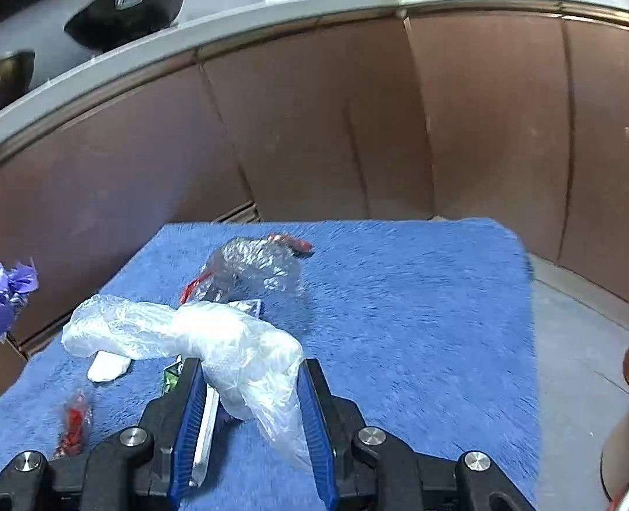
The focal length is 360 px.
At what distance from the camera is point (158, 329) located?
0.392 feet

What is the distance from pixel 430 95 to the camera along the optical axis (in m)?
0.912

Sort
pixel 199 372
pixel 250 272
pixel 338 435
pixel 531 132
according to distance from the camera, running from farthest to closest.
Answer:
1. pixel 531 132
2. pixel 250 272
3. pixel 199 372
4. pixel 338 435

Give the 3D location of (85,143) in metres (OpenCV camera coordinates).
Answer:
(-0.372, -0.198, 0.488)

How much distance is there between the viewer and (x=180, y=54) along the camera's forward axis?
533 mm

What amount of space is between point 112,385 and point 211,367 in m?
0.310

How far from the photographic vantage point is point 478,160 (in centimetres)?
90.7

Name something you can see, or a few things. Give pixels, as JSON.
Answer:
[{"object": "clear plastic bag", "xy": [198, 331]}]

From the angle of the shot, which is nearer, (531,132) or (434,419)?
(434,419)

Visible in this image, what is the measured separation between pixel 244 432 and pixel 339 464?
228 millimetres

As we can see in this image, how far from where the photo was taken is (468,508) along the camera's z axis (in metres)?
0.050

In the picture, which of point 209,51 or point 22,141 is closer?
point 22,141

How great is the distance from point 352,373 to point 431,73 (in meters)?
0.883

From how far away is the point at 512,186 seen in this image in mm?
855

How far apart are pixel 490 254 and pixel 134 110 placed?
0.579 meters

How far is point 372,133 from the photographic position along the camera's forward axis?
0.872 metres

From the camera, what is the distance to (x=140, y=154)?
55.9 cm

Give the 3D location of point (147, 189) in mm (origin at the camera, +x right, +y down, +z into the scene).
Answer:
(-297, -125, 587)
